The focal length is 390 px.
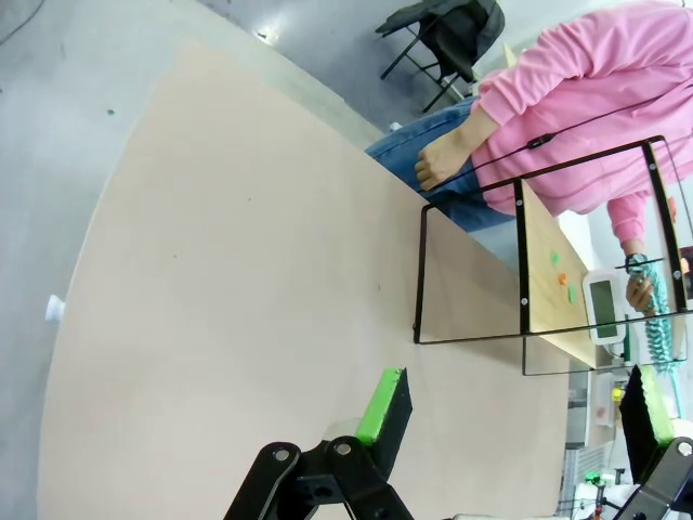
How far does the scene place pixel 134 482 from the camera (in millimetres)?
256

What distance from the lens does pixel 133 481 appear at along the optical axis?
25.5 cm

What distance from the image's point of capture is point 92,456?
0.229 metres

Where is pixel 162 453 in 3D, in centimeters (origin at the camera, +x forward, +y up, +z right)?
(29.1, -15.1, -16.7)

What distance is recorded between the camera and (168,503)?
0.278m

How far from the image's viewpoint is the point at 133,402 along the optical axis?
0.919 ft

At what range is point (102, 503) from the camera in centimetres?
22.2

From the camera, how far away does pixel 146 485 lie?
0.871ft

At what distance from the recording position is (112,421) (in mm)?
255

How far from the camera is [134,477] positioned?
25.8cm
